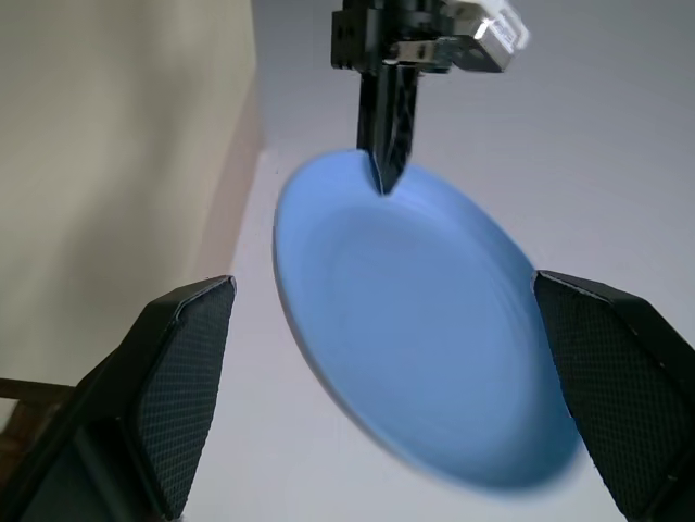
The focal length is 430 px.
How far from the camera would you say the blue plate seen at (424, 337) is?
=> Approximately 22 centimetres.
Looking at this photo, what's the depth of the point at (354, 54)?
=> Approximately 25 centimetres.
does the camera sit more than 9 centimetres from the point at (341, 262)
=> Yes.
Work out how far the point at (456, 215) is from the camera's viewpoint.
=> Approximately 29 centimetres.
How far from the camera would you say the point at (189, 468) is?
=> Approximately 7 centimetres.
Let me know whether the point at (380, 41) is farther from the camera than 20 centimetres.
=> Yes.
